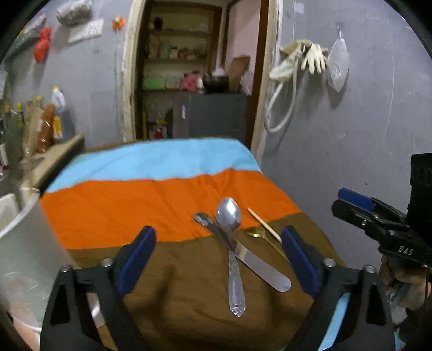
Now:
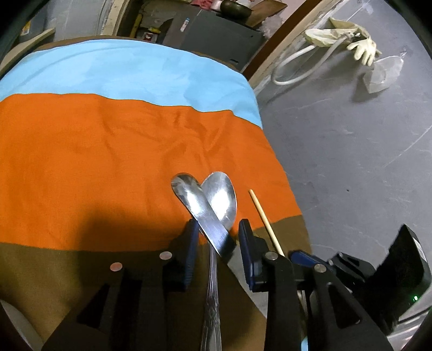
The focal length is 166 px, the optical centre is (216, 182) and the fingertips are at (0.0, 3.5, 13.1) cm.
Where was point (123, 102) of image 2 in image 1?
[166, 181]
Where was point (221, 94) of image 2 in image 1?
[223, 159]
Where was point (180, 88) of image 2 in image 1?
[196, 165]
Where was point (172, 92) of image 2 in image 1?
[192, 168]
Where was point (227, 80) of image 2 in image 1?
[225, 149]
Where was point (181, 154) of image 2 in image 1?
[205, 197]
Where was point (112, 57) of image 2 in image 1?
[148, 156]
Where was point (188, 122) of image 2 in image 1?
[205, 182]
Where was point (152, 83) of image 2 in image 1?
[178, 165]
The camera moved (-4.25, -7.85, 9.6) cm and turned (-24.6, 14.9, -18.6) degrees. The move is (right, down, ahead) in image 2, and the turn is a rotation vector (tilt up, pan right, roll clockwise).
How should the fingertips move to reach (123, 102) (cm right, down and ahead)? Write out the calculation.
Same point in image 1: (166, 181)
Lens distortion: too large to triangulate
Estimated depth ~ 14.1 cm
Right of the camera ~ -9.9 cm
Down from the camera ~ -8.4 cm
Offset = (right, down, depth) - fingertips = (-9.9, -8.4, 14.1) - (0.0, 3.5, 13.1) = (-9.9, -11.9, 1.0) cm
Would closing now pinch that exact spot? no
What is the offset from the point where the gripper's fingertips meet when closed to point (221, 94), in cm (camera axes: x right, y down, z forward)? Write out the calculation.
Same point in image 1: (223, 159)
Lens distortion: noticeable, but triangulation still works here
Without the rotation = (223, 159) rotated by (24.6, -14.9, 18.6) degrees = (198, 73)
Shift in x = 198 - 221 = -23 px
Pixels from centre = 198 - 216 = -18 px
Depth = (focal length * move right - pixels from centre * move ahead) / shift = (166 * (-4.25) - (-18) * 9.6) / (-23) = (-705.5 - (-172.8)) / (-23) = -532.7 / (-23) = 23.2 cm
Right of the camera ~ 0.8 cm
Down from the camera ~ -13.6 cm
Offset = (right, down, depth) - fingertips = (0.8, -13.6, 23.2) - (0.0, 3.5, 13.1) = (0.8, -17.1, 10.1) cm
Would closing now pinch that exact spot? no
